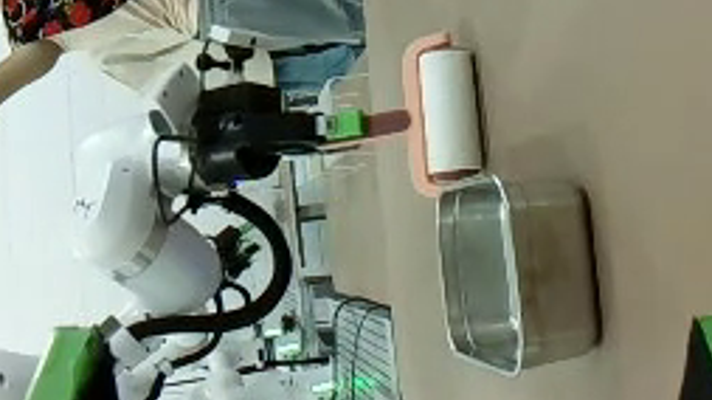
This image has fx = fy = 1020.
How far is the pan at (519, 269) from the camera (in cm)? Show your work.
Actual span ≈ 11.4 cm
Edges: (509, 180), (527, 368)
Span in the image = √((527 - 509)² + (368 - 180)²) = 189 px
Depth = focal length · actual span / span in the image = 1020 · 11.4 / 189 = 61.5 cm
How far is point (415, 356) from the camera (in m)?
1.119
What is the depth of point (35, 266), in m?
4.551
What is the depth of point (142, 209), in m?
0.934
